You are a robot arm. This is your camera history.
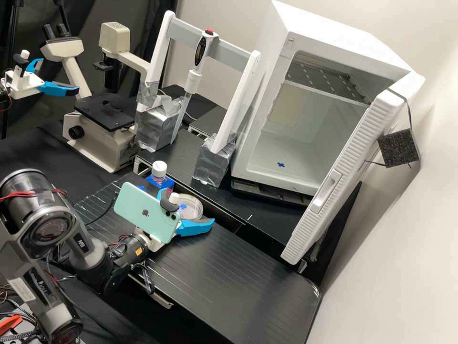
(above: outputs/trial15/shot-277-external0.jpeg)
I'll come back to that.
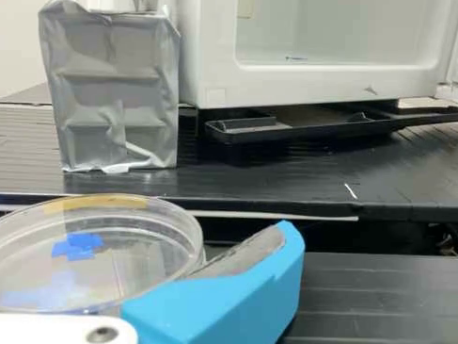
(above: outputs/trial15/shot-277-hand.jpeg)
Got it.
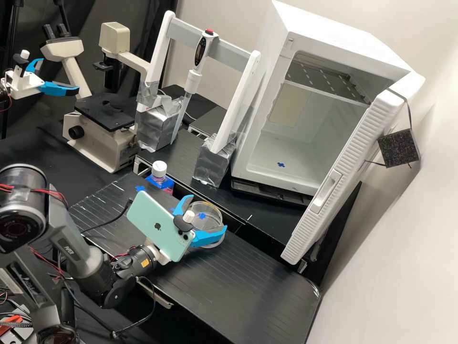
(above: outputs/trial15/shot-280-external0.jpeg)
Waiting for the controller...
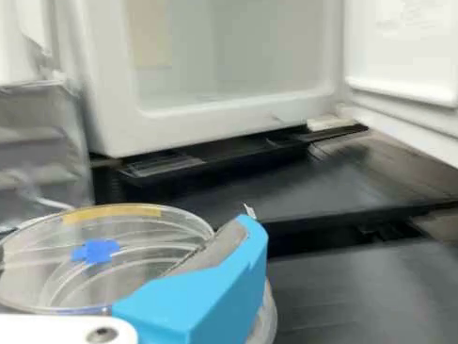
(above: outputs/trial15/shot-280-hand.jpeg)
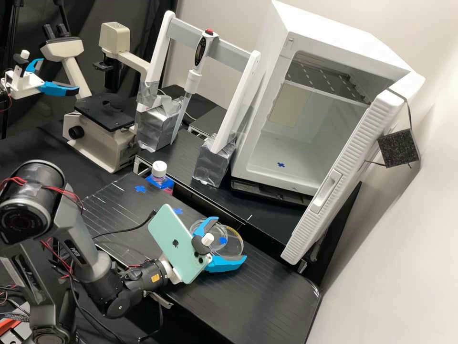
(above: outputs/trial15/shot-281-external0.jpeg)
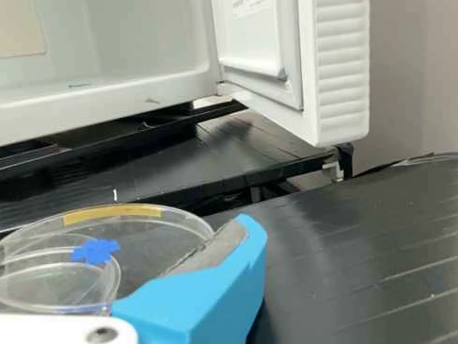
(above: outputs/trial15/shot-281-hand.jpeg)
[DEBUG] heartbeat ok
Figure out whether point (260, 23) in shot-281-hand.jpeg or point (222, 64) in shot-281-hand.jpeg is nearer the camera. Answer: point (260, 23) in shot-281-hand.jpeg
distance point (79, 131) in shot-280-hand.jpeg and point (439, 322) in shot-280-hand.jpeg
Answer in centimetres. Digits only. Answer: 28.4
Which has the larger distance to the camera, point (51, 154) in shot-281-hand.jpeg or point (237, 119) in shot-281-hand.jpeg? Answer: point (237, 119) in shot-281-hand.jpeg
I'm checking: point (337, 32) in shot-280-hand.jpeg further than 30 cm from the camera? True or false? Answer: True.
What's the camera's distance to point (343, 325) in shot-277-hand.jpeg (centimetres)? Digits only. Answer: 15.3
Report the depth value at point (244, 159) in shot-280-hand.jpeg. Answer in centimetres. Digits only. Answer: 41.8
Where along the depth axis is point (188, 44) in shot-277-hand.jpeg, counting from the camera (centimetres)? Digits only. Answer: 34.1
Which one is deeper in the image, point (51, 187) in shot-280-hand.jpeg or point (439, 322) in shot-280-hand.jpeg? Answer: point (51, 187) in shot-280-hand.jpeg
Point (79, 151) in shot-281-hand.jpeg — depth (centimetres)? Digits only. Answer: 38.8
